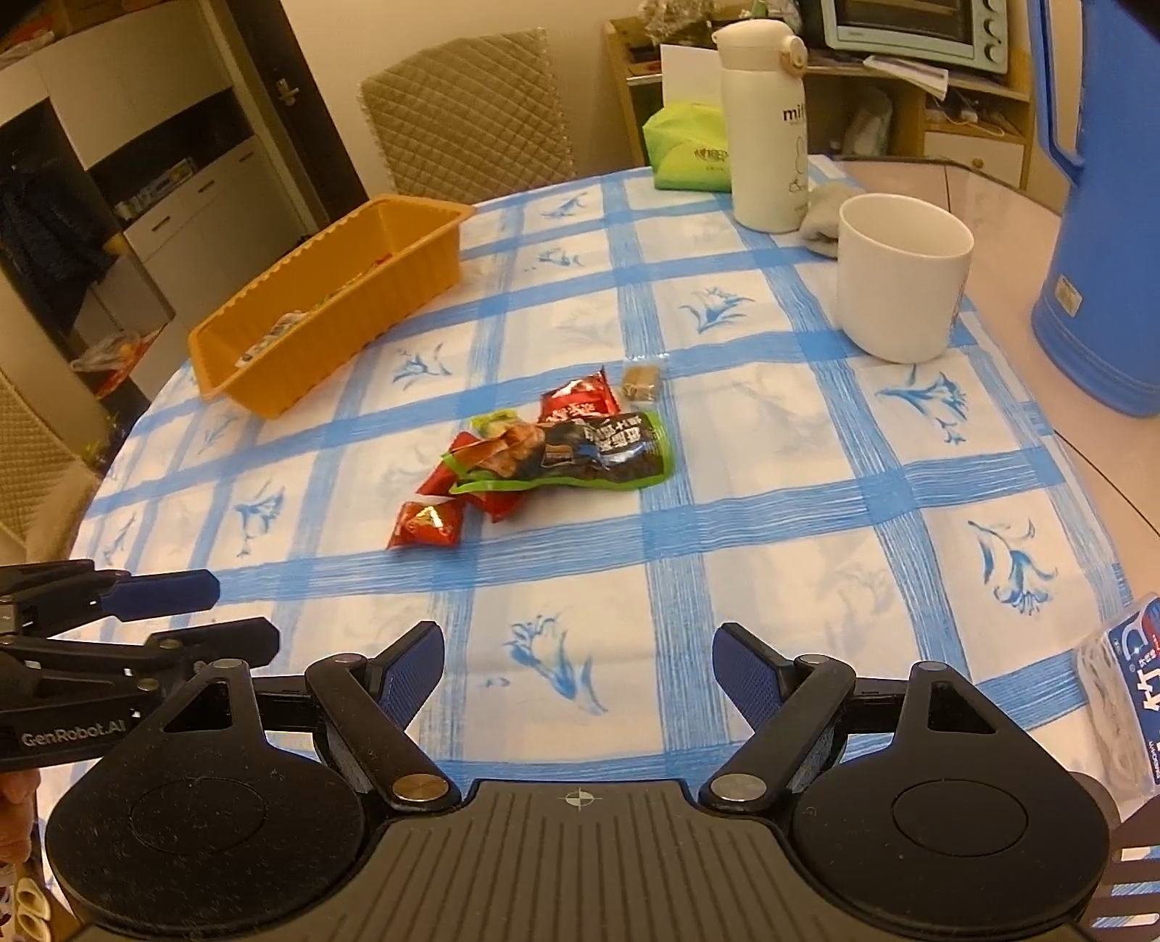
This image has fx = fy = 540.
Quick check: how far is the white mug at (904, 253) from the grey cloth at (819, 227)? approximately 6.1 inches
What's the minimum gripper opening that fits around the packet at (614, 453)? approximately 1.2 inches
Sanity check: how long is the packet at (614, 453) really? approximately 4.5 inches
